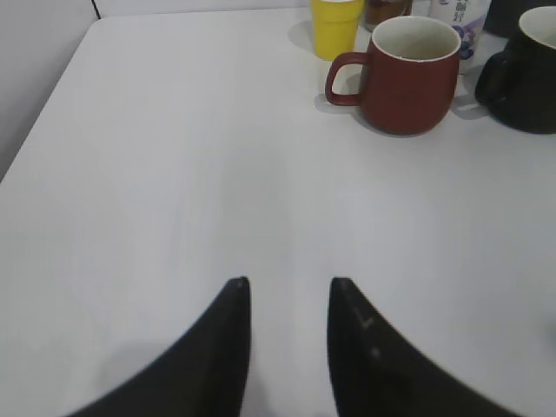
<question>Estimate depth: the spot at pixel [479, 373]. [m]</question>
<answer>0.265 metres</answer>
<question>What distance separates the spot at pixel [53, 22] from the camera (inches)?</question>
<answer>20.3 inches</answer>
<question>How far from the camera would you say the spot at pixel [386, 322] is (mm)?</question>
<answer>93 millimetres</answer>
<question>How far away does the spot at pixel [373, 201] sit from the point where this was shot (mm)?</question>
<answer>360 millimetres</answer>
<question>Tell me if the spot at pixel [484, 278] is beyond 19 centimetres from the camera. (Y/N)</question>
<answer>Y</answer>
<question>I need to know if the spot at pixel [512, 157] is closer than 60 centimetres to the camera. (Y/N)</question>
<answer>Y</answer>
